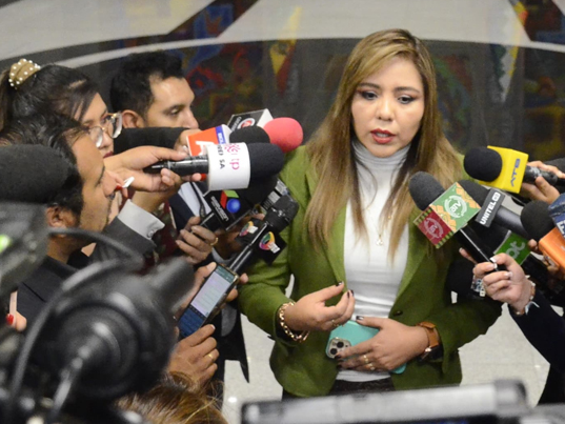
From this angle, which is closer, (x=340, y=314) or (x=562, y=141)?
(x=340, y=314)

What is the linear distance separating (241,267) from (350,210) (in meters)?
0.28

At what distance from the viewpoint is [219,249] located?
2.49 metres

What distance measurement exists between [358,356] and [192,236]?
431 mm

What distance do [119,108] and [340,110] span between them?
105 centimetres

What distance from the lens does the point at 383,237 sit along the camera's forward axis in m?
2.49

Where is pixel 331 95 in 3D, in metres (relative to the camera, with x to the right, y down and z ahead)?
(0.35, -0.82, 8.11)

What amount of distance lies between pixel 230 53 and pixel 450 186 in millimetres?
7704

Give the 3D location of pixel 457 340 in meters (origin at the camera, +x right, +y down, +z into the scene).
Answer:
(0.38, 0.28, 2.48)

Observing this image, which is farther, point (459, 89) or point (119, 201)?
point (459, 89)

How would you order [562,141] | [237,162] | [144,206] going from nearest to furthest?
[237,162] → [144,206] → [562,141]

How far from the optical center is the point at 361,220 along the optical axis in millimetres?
2486

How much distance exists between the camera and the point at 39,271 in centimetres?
210

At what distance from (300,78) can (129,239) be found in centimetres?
636

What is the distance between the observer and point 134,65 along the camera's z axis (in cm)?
338

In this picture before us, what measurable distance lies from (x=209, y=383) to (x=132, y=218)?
1.31ft

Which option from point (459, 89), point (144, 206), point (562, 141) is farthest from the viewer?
point (459, 89)

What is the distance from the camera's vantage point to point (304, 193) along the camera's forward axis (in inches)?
100

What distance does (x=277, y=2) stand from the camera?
1316cm

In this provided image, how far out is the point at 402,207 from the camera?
2.47 meters

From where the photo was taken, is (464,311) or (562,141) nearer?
(464,311)

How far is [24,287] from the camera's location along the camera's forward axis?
85.5 inches

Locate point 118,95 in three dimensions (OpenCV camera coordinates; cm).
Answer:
(-47, -34, 338)
